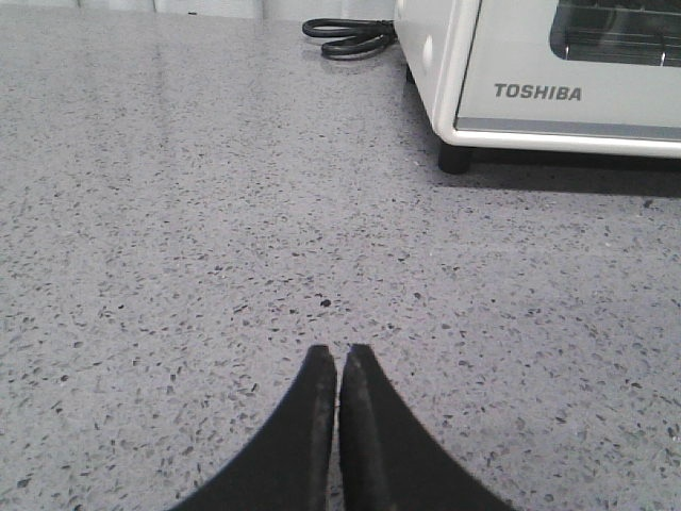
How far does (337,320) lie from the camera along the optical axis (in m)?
0.188

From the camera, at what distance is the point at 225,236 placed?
0.743 ft

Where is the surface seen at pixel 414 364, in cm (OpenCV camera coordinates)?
(2.4, 4.3, 17.4)

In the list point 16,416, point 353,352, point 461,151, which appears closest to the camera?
point 353,352

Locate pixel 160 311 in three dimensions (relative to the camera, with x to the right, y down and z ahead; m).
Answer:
(-0.065, 0.028, 0.188)

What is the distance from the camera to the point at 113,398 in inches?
6.21

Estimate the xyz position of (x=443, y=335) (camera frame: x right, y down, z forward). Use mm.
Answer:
(36, 36, 185)

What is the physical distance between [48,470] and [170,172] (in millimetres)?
160

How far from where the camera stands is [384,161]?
0.293 meters

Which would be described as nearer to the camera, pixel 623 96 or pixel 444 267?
pixel 444 267

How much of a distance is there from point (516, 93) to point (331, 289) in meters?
0.126

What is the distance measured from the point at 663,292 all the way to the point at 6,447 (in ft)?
0.761

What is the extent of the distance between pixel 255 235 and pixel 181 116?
138 mm

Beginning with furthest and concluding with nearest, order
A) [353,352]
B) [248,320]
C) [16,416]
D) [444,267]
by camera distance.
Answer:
1. [444,267]
2. [248,320]
3. [16,416]
4. [353,352]

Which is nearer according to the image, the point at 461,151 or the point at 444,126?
the point at 444,126

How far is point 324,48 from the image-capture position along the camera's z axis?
1.446 ft

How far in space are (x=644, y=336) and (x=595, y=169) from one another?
0.133 m

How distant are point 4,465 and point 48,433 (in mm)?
12

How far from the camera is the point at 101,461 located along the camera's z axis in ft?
0.466

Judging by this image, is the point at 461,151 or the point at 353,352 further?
the point at 461,151

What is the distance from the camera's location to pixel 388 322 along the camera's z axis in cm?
19.0

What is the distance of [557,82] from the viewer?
0.238 meters

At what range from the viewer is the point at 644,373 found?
176 millimetres
